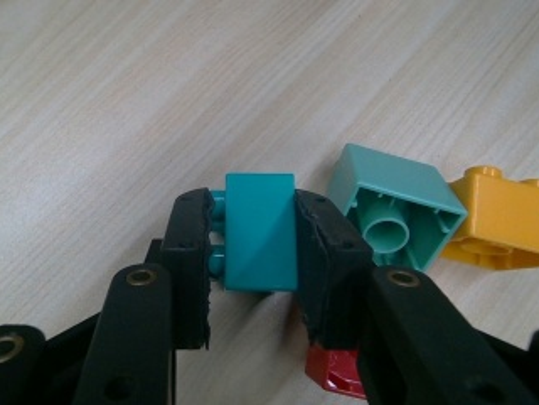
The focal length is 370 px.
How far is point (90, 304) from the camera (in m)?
0.121
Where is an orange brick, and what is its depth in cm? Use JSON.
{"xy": [511, 221], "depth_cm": 9.9}
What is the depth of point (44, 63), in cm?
14.4
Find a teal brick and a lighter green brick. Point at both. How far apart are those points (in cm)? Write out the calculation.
Teal brick: at (260, 230), depth: about 9.5 cm
Lighter green brick: at (394, 206), depth: about 11.0 cm
Difference across the image: about 4.3 cm
Depth difference = 11.0 - 9.5 = 1.5 cm
Total distance = sqrt(difference across the image^2 + depth difference^2) = sqrt(4.3^2 + 1.5^2) = 4.6 cm
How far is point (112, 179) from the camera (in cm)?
13.2
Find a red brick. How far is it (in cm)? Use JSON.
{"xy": [332, 373], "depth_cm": 8.4}
